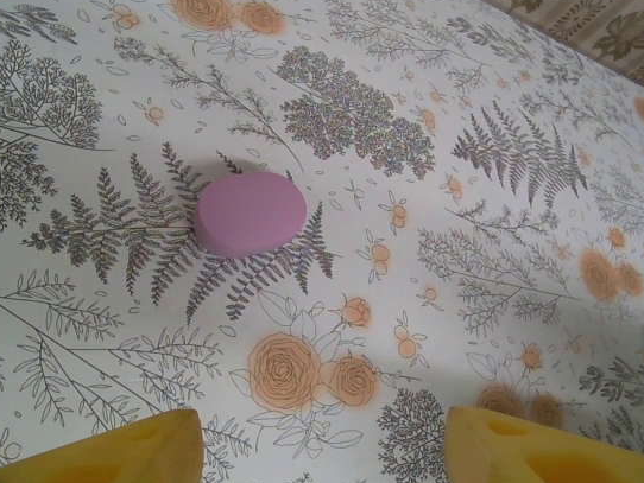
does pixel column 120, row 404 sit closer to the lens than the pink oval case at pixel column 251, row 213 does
Yes.

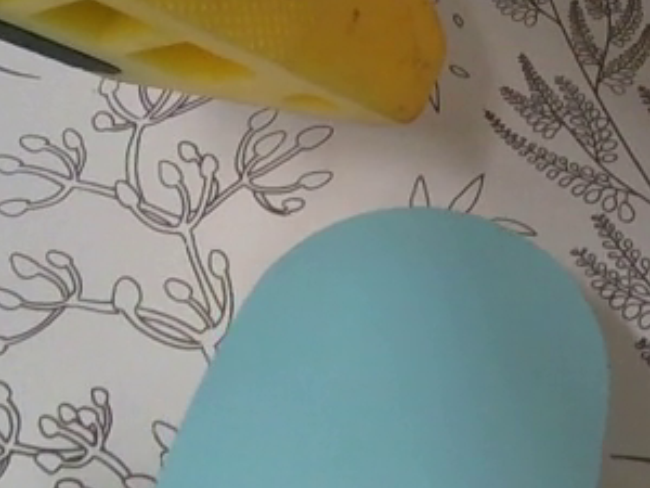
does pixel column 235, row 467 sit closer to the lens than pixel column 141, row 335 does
Yes.

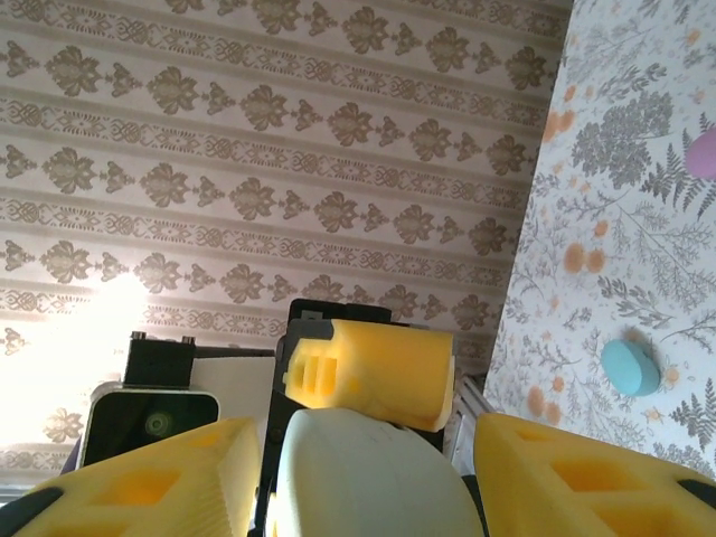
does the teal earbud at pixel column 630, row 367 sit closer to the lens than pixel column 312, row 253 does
Yes.

